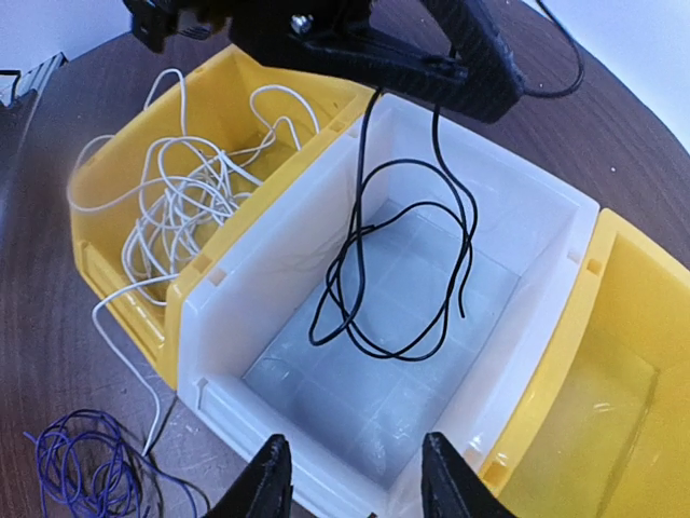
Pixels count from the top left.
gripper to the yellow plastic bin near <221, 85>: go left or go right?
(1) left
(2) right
1
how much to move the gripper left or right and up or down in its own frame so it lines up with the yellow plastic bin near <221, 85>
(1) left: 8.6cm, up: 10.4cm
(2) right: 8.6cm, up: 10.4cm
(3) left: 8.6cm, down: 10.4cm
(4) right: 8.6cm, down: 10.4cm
1
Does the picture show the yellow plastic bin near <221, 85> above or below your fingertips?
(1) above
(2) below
1
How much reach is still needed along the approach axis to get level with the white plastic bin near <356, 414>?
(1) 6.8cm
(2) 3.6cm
1
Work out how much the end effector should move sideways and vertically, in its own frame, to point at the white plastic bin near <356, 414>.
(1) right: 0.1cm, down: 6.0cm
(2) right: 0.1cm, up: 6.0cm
1
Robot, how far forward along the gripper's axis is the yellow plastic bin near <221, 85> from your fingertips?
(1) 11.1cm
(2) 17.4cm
2
